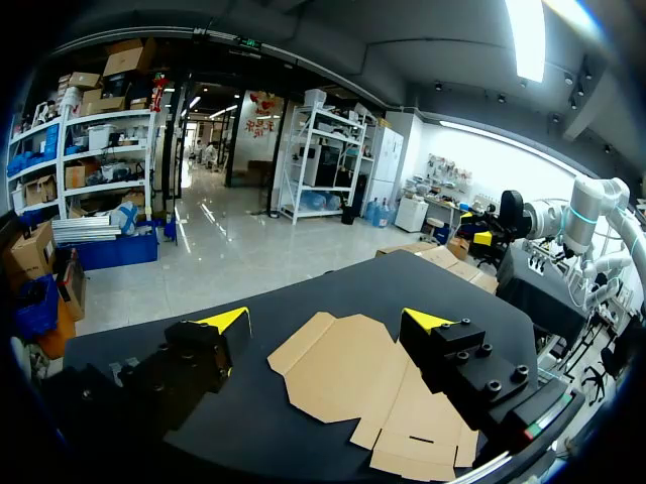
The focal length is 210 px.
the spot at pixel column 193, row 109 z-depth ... 408.5cm.
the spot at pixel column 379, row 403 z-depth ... 24.6cm.
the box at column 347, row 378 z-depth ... 29.1cm.
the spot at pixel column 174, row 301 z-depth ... 120.8cm.
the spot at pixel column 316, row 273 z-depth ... 202.6cm.
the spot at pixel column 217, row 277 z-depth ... 162.2cm.
